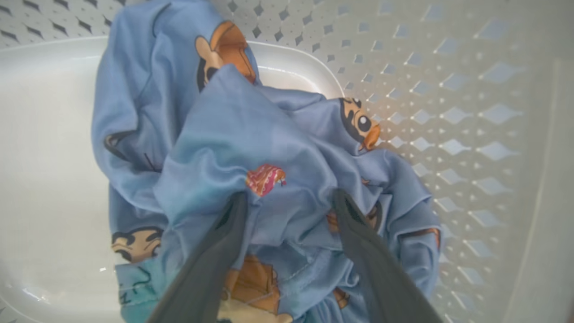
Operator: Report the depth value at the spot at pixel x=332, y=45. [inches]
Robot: About 5.7 in
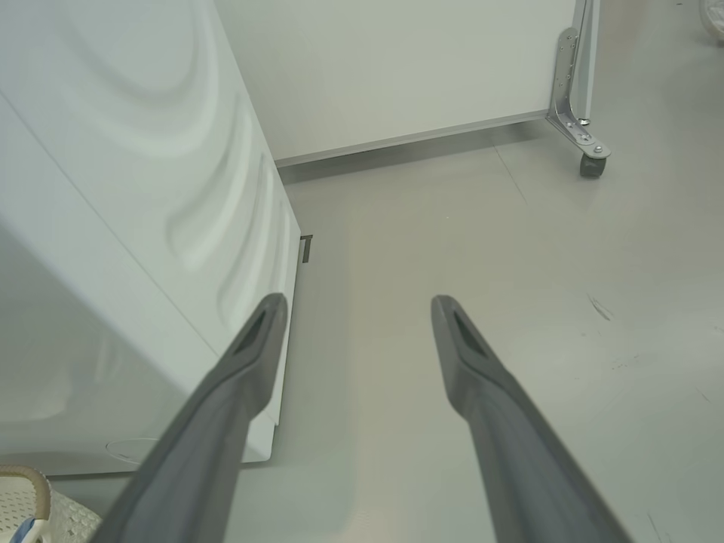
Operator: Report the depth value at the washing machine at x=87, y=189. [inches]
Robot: About 8.5 in
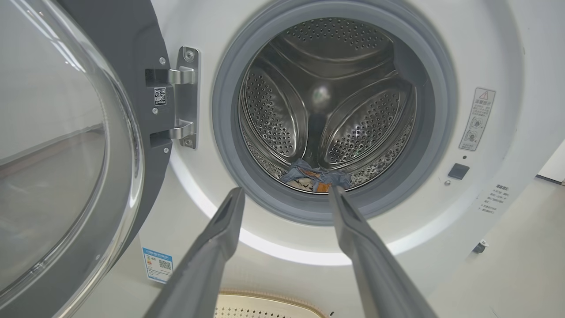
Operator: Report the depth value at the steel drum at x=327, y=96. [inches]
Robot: About 20.6 in
